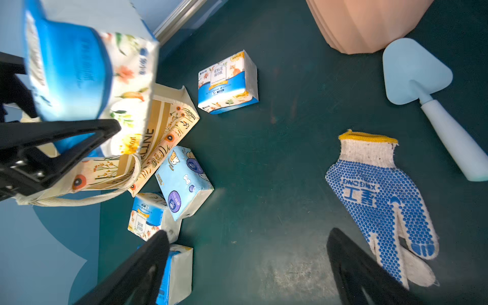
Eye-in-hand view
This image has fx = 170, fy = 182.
find the forward offset of the blue-dotted white work glove at <380, 195> from the fingertips along the tool axis
[mm] Answer in a sentence.
The approach depth from the fingertips to the blue-dotted white work glove at <380, 195> is about 131 millimeters.

find the forward offset of the pale blue plastic trowel at <417, 71> from the fingertips along the tool axis
[mm] Answer in a sentence.
The approach depth from the fingertips to the pale blue plastic trowel at <417, 71> is about 211 millimeters.

For a straight-on approach to the pale blue plastic trowel at <417, 71>, what lateral and vertical repositioning does the gripper need first? [mm] Answer in a sentence.
The planar move that aligns the end effector with the pale blue plastic trowel at <417, 71> is 256 millimeters right and 66 millimeters up.

Determine the left-right offset of the blue-dotted white work glove at <380, 195> from the fingertips. [mm] Answer in a sentence.
Laterally, the blue-dotted white work glove at <380, 195> lies away from the gripper tips by 198 millimeters right.

